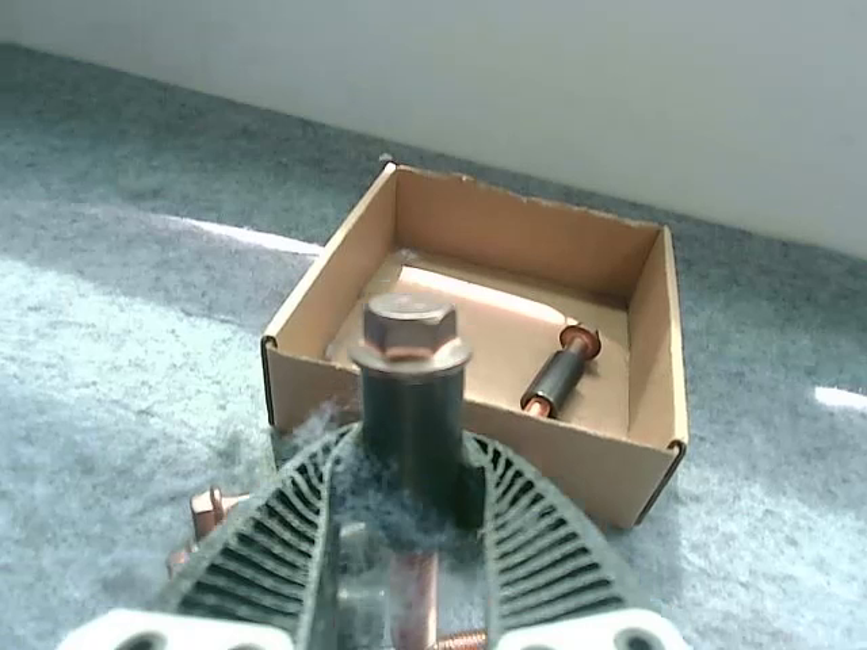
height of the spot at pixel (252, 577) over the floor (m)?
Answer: Approx. 0.118 m
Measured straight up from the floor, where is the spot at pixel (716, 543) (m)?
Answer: Approx. 0.000 m
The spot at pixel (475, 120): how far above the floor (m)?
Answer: Approx. 0.029 m
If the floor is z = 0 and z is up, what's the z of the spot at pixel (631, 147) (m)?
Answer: Approx. 0.036 m
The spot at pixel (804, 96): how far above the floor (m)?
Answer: Approx. 0.092 m
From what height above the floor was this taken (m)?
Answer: Approx. 0.201 m
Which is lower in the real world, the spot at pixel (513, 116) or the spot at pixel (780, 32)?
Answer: The spot at pixel (513, 116)
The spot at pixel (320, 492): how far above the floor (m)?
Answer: Approx. 0.112 m
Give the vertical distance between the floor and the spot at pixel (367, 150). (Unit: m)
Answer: Approx. 0.000 m
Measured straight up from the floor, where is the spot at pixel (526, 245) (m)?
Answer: Approx. 0.021 m
